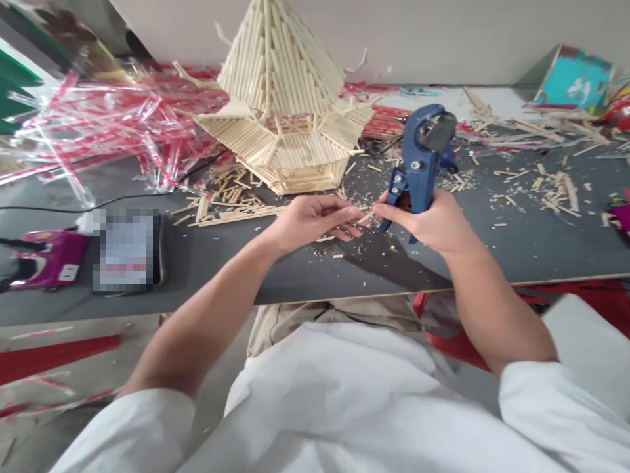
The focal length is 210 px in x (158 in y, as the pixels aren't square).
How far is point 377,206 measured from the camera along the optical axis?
9.78 inches

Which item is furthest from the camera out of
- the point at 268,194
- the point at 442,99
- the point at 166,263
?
the point at 442,99

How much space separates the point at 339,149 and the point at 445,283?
0.297 m

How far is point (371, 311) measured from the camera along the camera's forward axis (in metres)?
0.358

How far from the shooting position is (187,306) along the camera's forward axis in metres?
0.247

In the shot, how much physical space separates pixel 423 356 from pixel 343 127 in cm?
47.2

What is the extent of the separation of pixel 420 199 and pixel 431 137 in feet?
0.248

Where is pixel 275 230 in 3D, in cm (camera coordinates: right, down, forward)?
(-4.3, -0.9, 24.0)

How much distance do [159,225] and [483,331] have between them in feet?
1.620

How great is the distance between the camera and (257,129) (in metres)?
0.276

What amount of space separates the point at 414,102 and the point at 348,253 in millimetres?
491

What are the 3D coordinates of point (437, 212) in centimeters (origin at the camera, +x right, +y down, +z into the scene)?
(13.4, -3.5, 21.1)

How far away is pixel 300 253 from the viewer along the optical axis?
327 mm

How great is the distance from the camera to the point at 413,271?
0.306 meters

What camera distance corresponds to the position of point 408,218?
22.6 centimetres

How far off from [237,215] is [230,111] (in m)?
0.188

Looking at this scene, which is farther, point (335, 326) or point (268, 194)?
point (268, 194)

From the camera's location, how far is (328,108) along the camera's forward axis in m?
0.220

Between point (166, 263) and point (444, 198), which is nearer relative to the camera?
point (444, 198)

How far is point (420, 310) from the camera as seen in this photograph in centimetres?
78.1

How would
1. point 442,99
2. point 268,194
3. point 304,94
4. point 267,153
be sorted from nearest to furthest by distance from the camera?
point 304,94 < point 267,153 < point 268,194 < point 442,99

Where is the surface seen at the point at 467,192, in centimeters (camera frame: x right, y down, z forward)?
(28.5, -11.0, 35.7)
